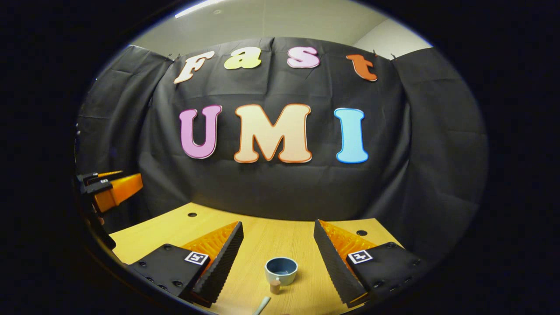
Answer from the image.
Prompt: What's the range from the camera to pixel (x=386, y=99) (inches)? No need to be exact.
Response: 23 in.

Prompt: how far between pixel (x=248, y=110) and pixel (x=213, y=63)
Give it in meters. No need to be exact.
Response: 0.45 m.

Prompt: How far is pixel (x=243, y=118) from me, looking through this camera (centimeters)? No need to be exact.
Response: 65 cm.

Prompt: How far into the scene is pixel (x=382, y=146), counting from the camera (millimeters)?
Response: 586 mm.

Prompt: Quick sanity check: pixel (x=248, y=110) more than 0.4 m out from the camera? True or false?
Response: True.

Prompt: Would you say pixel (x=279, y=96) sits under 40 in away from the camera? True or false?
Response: True.

